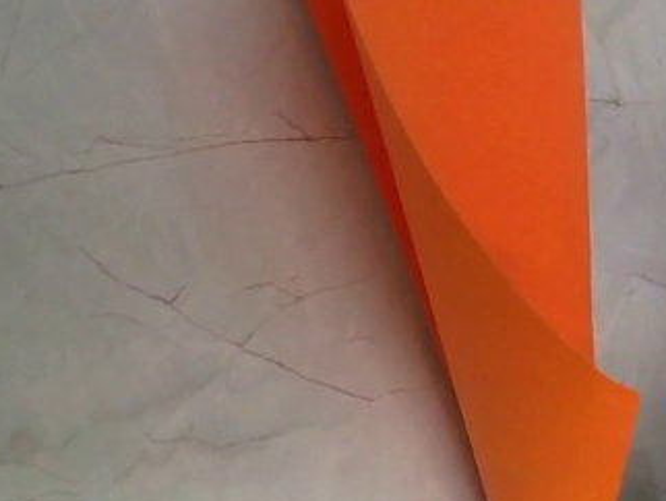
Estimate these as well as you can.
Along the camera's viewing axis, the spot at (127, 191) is 0.13 m out.
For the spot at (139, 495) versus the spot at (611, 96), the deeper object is the spot at (611, 96).
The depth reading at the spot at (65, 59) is 0.13 m.
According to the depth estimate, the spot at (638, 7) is 0.21 m from the camera.
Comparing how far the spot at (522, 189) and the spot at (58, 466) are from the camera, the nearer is the spot at (58, 466).
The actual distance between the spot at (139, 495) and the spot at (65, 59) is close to 0.07 m.
